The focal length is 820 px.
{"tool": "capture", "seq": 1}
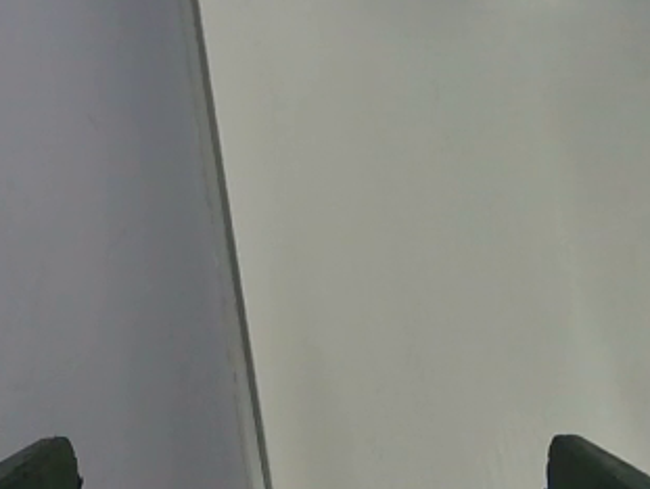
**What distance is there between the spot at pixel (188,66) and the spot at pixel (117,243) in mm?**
155

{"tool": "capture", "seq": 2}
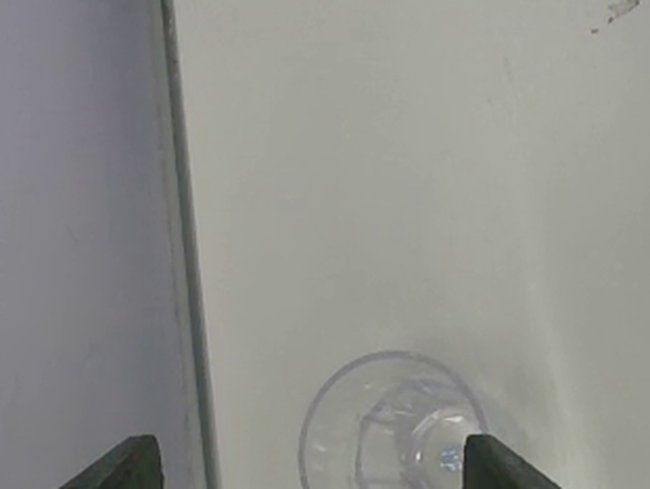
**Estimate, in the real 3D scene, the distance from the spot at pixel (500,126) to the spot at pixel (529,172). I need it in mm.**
32

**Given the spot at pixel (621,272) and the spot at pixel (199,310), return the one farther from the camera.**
spot at pixel (199,310)

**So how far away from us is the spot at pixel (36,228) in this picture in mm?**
483

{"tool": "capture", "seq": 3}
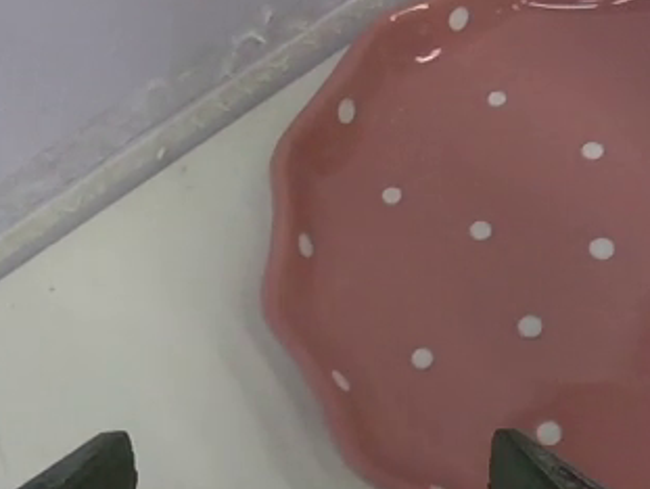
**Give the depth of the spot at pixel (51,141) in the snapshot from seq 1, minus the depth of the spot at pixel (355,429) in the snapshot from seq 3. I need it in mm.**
257

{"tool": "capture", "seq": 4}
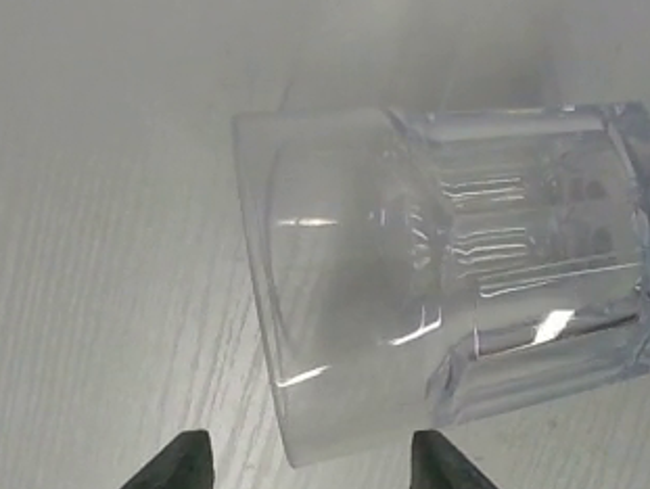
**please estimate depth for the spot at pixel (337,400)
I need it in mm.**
228

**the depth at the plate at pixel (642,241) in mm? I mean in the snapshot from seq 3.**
231

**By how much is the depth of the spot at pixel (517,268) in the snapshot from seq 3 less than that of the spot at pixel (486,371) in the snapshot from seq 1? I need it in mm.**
151

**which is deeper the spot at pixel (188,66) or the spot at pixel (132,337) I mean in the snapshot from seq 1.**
spot at pixel (188,66)

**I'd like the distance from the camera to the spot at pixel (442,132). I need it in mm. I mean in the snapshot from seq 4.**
221

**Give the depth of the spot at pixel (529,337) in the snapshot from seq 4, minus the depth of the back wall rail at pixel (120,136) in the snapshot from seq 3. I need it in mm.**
-39

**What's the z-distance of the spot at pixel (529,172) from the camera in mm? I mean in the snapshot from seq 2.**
421

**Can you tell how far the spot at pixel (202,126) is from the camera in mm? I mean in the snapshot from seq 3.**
276

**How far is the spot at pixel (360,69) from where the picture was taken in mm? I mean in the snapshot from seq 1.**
449

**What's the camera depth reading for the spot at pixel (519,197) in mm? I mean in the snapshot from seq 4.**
220

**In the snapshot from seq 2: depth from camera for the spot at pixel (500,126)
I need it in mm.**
436

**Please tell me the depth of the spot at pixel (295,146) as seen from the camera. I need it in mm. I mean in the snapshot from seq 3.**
249

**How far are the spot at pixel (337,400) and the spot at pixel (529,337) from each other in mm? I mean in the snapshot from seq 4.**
56

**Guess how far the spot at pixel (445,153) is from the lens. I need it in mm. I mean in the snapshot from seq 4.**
220

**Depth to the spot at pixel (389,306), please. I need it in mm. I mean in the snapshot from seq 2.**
440

